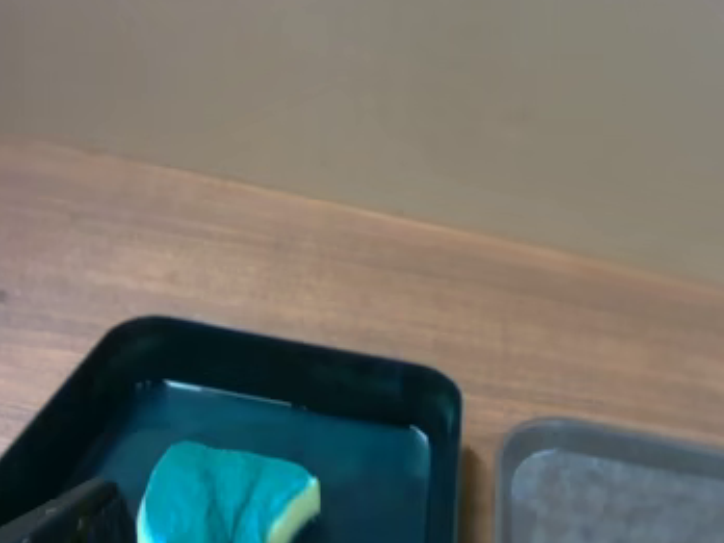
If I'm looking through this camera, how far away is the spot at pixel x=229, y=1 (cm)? 56.5 cm
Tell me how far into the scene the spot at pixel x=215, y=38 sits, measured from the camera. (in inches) 22.9 in
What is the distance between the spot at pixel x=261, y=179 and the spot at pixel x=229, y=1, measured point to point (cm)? 15.3 cm
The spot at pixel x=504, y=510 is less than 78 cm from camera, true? yes
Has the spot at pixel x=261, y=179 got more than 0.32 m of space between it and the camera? yes
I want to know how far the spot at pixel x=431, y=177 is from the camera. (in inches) 23.9 in
